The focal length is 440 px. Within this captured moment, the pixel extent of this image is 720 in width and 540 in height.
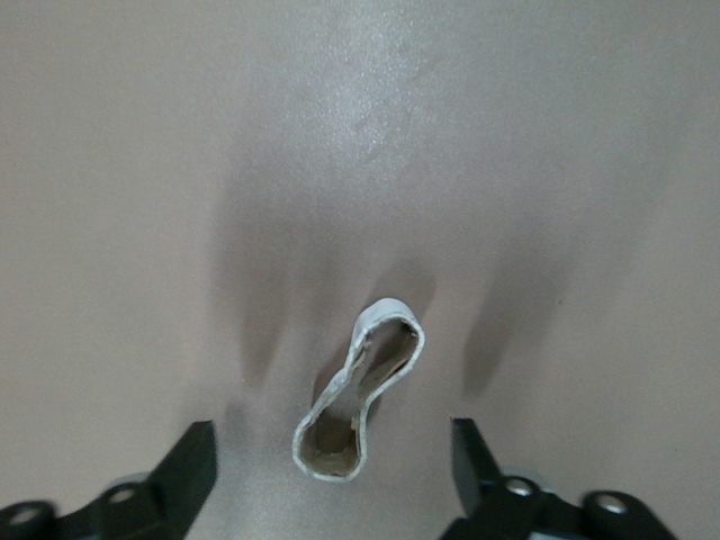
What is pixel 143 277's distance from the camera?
16.4 centimetres

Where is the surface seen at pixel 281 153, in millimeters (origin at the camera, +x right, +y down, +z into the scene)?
(-29, -42, 154)

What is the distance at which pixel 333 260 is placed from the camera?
15.9 centimetres

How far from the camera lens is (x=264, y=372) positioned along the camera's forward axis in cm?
16.7

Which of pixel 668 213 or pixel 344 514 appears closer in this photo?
pixel 668 213

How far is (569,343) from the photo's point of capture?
0.524 feet

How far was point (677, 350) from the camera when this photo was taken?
158 millimetres

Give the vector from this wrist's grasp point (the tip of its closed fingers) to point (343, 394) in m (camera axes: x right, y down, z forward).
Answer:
(0.003, -0.013, 0.003)

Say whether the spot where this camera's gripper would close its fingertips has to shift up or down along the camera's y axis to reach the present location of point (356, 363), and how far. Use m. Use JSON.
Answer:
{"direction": "up", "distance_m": 0.026}

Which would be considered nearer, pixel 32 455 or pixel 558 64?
pixel 558 64

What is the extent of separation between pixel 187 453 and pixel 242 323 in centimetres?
5.1

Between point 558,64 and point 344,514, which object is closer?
point 558,64

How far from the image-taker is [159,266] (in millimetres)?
163

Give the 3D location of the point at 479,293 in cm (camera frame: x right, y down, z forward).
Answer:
(4.3, 0.8, 15.9)

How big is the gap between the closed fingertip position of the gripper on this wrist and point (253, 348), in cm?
4.3

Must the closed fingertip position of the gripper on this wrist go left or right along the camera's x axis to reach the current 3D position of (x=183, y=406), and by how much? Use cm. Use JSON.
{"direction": "left", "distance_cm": 6.0}

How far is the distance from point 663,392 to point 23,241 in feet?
0.812

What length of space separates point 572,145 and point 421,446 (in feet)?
0.405

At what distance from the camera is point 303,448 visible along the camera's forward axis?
0.165 meters

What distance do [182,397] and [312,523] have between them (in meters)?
0.074

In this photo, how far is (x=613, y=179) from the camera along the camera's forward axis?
0.150 m

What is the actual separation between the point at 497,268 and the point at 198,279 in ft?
0.362

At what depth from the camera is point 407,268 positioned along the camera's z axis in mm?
158

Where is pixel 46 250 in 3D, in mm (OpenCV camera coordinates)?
(-120, -8, 164)
